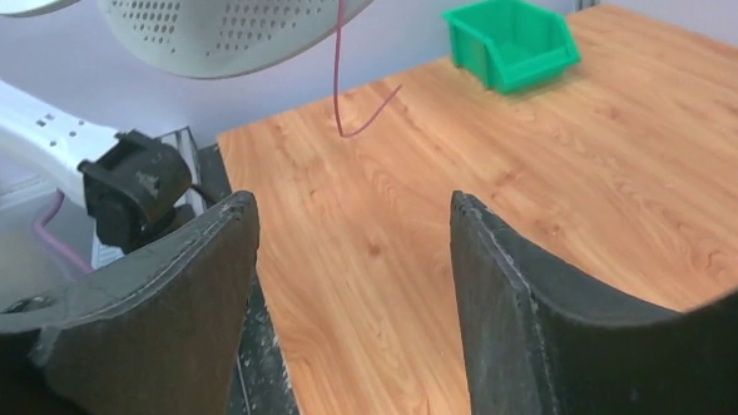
(1) Q: lateral offset of the grey perforated spool seen at (214, 11) from the end effector's fingertips.
Solution: left 2.0 in
(2) Robot self-check: advance 5 in in gripper direction; still short of the grey perforated spool seen at (214, 11)? True or false?
Solution: false
